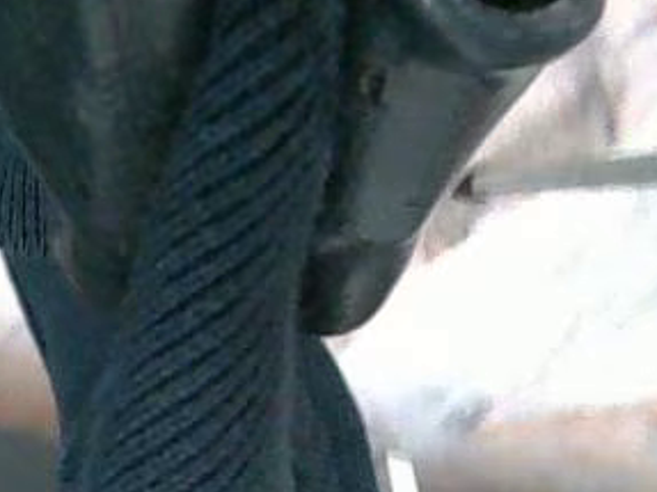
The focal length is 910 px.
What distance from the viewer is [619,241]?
995 mm

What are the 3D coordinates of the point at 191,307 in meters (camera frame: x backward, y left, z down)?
(-0.056, 0.009, 0.004)

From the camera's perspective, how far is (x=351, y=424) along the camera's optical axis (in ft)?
0.37

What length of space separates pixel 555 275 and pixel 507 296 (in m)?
0.05

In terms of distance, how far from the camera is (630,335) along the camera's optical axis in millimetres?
1064

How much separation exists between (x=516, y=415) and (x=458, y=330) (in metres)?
0.15

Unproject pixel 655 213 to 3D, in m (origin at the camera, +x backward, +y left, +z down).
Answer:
(-0.983, -0.324, -0.027)

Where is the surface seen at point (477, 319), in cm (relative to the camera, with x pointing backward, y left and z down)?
(-103.4, -16.1, 8.3)

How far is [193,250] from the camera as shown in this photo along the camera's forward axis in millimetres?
56

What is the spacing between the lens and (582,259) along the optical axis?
1.00 metres

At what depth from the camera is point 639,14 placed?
88.2cm

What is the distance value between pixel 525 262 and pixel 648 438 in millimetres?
325

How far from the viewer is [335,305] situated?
9.1 cm

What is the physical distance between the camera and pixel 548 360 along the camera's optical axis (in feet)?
3.52

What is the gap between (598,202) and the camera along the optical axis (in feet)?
3.17

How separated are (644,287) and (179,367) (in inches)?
40.58
